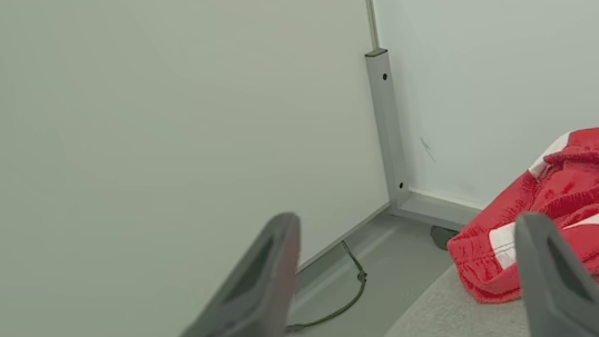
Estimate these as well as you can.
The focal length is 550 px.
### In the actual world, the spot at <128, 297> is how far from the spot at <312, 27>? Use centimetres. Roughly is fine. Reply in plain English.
Between the spot at <128, 297> and the spot at <312, 27>, the distance is 47cm.

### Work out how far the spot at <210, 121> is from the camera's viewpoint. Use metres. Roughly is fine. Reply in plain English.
Looking through the camera, the spot at <210, 121> is about 0.76m away.

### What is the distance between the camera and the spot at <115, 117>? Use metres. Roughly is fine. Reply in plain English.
Looking through the camera, the spot at <115, 117> is about 0.68m away.

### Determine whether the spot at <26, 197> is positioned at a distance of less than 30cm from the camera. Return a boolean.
False

